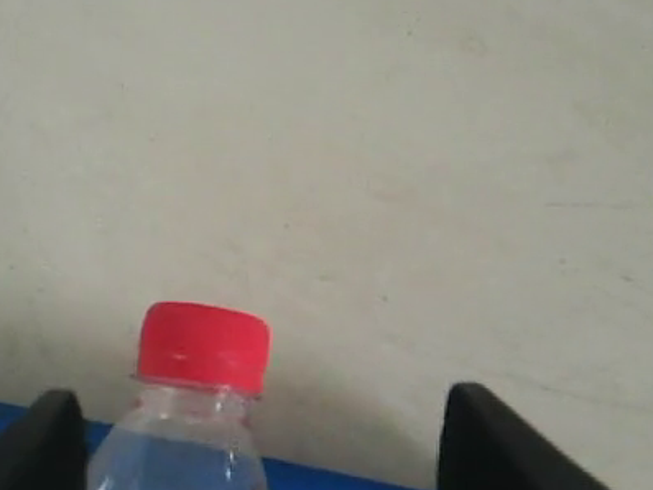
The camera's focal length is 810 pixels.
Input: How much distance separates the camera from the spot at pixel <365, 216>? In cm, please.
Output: 26.9 cm
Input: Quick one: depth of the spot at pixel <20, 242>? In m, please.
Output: 0.266 m
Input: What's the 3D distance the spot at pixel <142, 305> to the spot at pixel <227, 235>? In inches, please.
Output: 1.4 in
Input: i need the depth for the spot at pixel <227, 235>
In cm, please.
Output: 26.7 cm
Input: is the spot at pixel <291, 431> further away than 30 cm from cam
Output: No
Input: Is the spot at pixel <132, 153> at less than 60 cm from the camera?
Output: Yes
